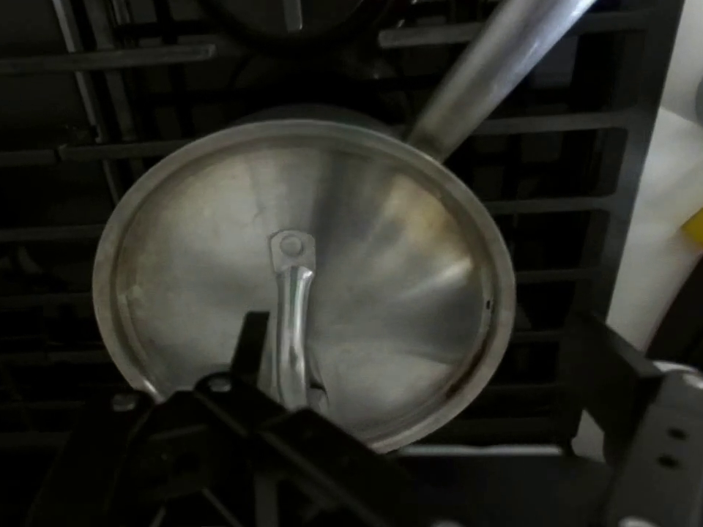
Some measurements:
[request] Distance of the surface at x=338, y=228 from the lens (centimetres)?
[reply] Estimated at 23.3 centimetres.
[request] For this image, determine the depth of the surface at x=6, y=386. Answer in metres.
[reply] About 0.407 metres.
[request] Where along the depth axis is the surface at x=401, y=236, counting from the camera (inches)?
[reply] About 9.2 inches from the camera.
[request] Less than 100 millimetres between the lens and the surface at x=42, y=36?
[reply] no
